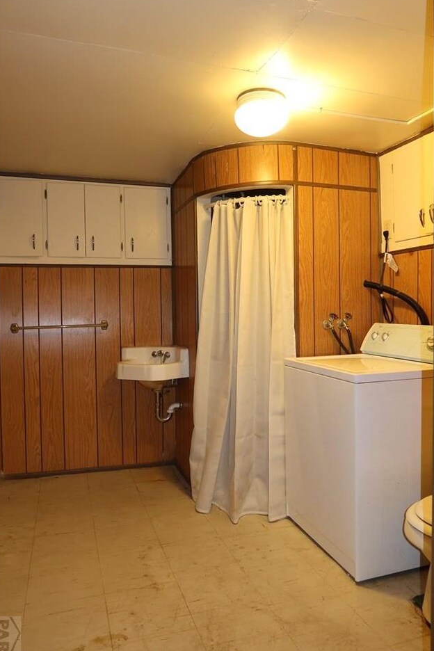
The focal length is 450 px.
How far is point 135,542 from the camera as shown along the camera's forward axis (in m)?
2.37

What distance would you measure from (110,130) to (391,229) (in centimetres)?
174

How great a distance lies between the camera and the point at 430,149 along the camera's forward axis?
248 cm

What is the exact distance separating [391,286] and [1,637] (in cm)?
260

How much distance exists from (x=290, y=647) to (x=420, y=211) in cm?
221

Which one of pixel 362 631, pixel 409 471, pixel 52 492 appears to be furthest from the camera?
pixel 52 492

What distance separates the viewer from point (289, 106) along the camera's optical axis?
2.23 m

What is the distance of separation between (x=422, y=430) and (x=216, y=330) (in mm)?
1284

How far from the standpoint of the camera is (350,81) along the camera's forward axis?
201 centimetres

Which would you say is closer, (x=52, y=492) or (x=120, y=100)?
(x=120, y=100)

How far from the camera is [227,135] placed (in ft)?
8.36

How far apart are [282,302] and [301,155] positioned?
0.88 meters

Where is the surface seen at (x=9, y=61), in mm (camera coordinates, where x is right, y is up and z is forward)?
(-829, 1053, 1795)

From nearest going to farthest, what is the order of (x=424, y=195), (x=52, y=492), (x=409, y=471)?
(x=409, y=471) → (x=424, y=195) → (x=52, y=492)

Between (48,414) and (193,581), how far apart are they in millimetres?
1811

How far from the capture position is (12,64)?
71.4 inches

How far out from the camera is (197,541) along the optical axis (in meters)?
2.38

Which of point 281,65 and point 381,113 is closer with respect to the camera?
point 281,65

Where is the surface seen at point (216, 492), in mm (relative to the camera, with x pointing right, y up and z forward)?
(-2, -1033, 2790)

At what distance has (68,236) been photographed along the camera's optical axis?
10.9ft

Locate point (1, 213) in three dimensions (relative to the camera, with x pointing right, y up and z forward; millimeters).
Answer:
(-1524, 793, 3178)

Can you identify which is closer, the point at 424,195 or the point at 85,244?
the point at 424,195

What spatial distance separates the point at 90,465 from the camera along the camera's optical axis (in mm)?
3456
